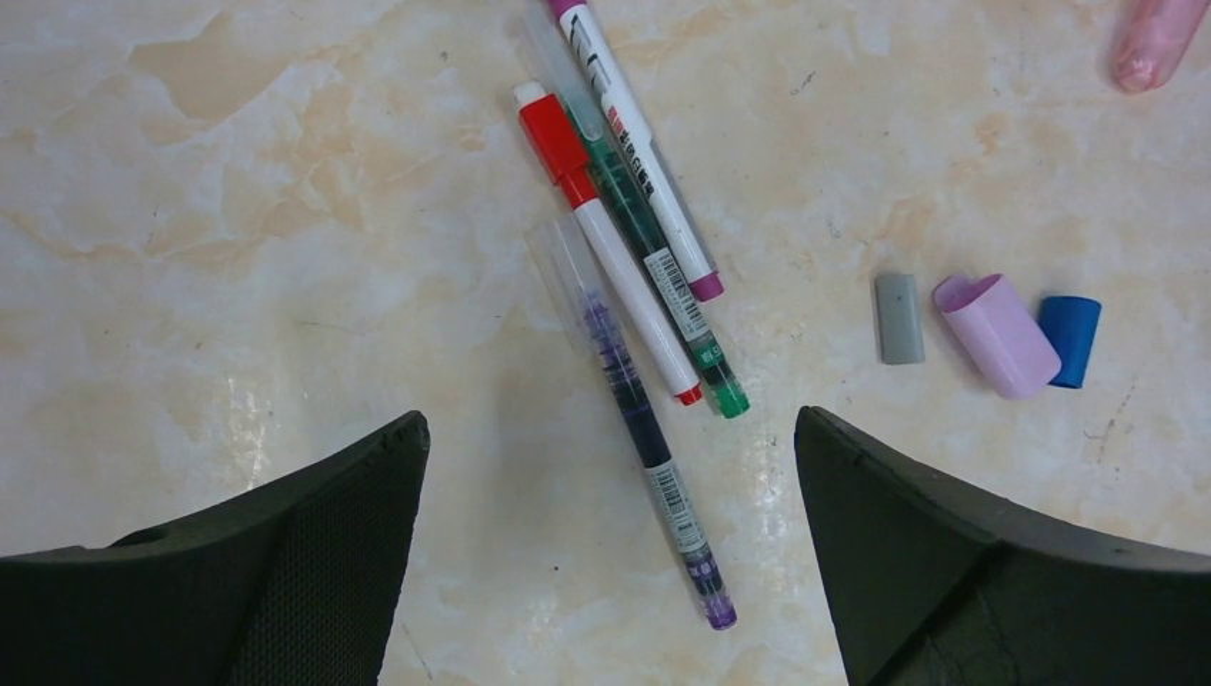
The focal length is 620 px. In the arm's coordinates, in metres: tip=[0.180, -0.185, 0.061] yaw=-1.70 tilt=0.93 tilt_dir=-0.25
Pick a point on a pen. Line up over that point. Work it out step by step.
Pen: at (573, 285)
Where the gripper would land: (589, 410)
Error right in the image ≈ -0.006 m
Error up in the image ≈ 0.040 m
Image right, in the arm's axes = (cos(yaw), sin(yaw)) = (cos(-1.70), sin(-1.70)) = (-0.129, -0.992)
Image up, in the arm's axes = (-sin(yaw), cos(yaw)) = (0.992, -0.129)
Move = error right · image right + error up · image up = -0.006 · (-0.129, -0.992) + 0.040 · (0.992, -0.129) = (0.040, 0.001) m
Goal = tip + move = (0.180, -0.185) + (0.040, 0.001) = (0.220, -0.184) m
Distance to move = √(0.040² + 0.001²) = 0.040 m
Lined up before moving (within 0.02 m)? 0.040 ≥ 0.02, so no
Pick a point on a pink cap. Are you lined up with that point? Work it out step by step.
Pink cap: at (981, 306)
Where the gripper would land: (589, 410)
Error right in the image ≈ 0.128 m
Error up in the image ≈ 0.035 m
Image right, in the arm's axes = (cos(yaw), sin(yaw)) = (cos(-1.70), sin(-1.70)) = (-0.129, -0.992)
Image up, in the arm's axes = (-sin(yaw), cos(yaw)) = (0.992, -0.129)
Move = error right · image right + error up · image up = 0.128 · (-0.129, -0.992) + 0.035 · (0.992, -0.129) = (0.018, -0.131) m
Goal = tip + move = (0.180, -0.185) + (0.018, -0.131) = (0.198, -0.316) m
Distance to move = √(0.018² + (-0.131)²) = 0.132 m
Lined up (within 0.02 m)? 0.132 ≥ 0.02, so no
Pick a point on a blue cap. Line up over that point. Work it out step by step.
Blue cap: at (1070, 313)
Where the gripper would land: (589, 410)
Error right in the image ≈ 0.167 m
Error up in the image ≈ 0.034 m
Image right, in the arm's axes = (cos(yaw), sin(yaw)) = (cos(-1.70), sin(-1.70)) = (-0.129, -0.992)
Image up, in the arm's axes = (-sin(yaw), cos(yaw)) = (0.992, -0.129)
Move = error right · image right + error up · image up = 0.167 · (-0.129, -0.992) + 0.034 · (0.992, -0.129) = (0.012, -0.170) m
Goal = tip + move = (0.180, -0.185) + (0.012, -0.170) = (0.192, -0.355) m
Distance to move = √(0.012² + (-0.170)²) = 0.170 m
Lined up before moving (within 0.02 m)? 0.170 ≥ 0.02, so no
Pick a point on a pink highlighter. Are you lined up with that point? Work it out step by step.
Pink highlighter: at (1163, 27)
Where the gripper would land: (589, 410)
Error right in the image ≈ 0.205 m
Error up in the image ≈ 0.138 m
Image right, in the arm's axes = (cos(yaw), sin(yaw)) = (cos(-1.70), sin(-1.70)) = (-0.129, -0.992)
Image up, in the arm's axes = (-sin(yaw), cos(yaw)) = (0.992, -0.129)
Move = error right · image right + error up · image up = 0.205 · (-0.129, -0.992) + 0.138 · (0.992, -0.129) = (0.110, -0.221) m
Goal = tip + move = (0.180, -0.185) + (0.110, -0.221) = (0.290, -0.406) m
Distance to move = √(0.110² + (-0.221)²) = 0.247 m
Lined up (within 0.02 m)? 0.247 ≥ 0.02, so no
